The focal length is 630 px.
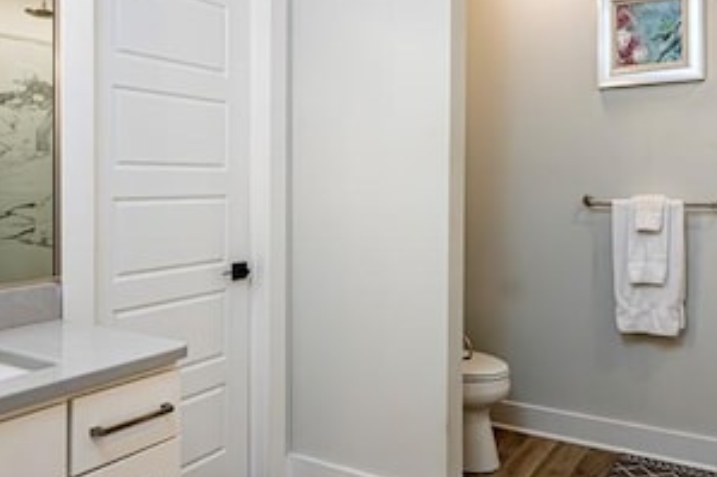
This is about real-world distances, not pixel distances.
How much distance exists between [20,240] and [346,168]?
1.03 metres

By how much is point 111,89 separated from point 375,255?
1000 millimetres

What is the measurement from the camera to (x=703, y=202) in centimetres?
241

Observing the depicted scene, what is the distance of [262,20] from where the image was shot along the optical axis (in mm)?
2376

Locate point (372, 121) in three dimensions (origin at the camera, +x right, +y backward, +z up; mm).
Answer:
(69, -2256, 433)

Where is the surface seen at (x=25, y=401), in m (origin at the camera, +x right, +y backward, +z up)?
(-0.57, -1.25, -0.28)

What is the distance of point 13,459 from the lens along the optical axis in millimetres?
1253

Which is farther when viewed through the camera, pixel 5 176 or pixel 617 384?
pixel 617 384

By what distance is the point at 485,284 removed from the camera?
3.09 meters

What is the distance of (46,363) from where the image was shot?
1437 mm

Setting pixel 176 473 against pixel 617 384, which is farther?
pixel 617 384

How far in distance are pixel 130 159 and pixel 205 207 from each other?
1.07 feet

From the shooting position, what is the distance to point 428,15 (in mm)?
2089

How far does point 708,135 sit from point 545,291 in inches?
40.0

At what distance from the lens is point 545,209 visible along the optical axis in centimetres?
286

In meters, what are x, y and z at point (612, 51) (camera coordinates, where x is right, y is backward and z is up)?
(1.14, -2.58, 0.83)

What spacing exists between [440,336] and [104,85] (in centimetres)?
132

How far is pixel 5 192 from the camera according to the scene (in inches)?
70.3

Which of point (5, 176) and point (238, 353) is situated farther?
point (238, 353)

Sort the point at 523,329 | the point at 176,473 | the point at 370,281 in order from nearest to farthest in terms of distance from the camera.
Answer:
the point at 176,473
the point at 370,281
the point at 523,329

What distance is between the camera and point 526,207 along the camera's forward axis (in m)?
2.92

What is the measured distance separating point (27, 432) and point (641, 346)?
7.50ft

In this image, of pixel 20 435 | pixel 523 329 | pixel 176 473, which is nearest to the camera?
pixel 20 435
